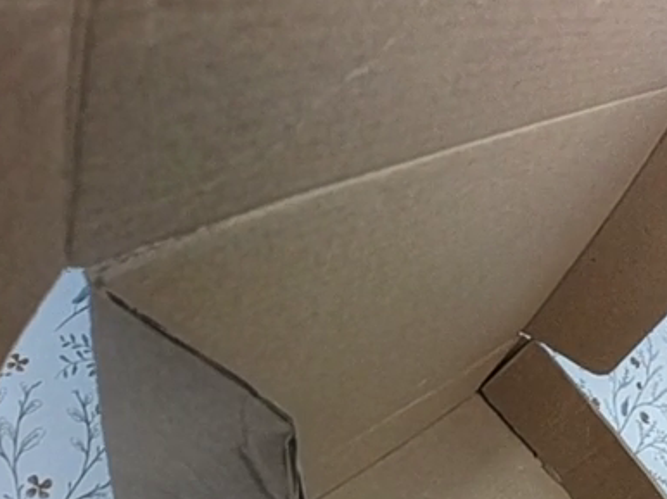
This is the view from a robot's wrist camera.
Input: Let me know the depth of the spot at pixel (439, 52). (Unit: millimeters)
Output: 94 millimeters
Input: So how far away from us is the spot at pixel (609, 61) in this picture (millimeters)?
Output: 139 millimeters
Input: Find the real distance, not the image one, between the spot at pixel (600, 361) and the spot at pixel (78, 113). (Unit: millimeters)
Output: 312 millimeters
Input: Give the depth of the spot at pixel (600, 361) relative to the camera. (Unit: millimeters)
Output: 304 millimeters
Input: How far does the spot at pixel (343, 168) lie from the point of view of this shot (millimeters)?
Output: 103 millimeters
